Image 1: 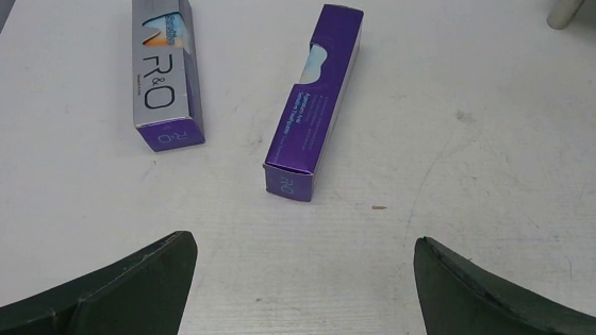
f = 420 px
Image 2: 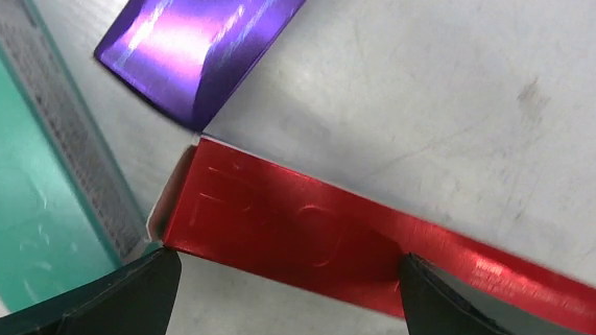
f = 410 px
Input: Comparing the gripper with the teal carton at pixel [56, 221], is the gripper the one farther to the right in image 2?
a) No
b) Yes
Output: b
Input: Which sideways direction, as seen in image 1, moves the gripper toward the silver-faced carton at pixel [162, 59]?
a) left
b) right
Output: a
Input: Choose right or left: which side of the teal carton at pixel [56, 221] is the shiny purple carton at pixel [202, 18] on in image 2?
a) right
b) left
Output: a
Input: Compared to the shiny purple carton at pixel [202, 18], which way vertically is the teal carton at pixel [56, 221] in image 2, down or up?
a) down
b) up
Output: a
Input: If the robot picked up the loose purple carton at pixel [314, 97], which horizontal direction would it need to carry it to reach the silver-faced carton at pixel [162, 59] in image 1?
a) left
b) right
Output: a
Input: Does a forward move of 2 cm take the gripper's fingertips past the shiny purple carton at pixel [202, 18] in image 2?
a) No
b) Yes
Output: a
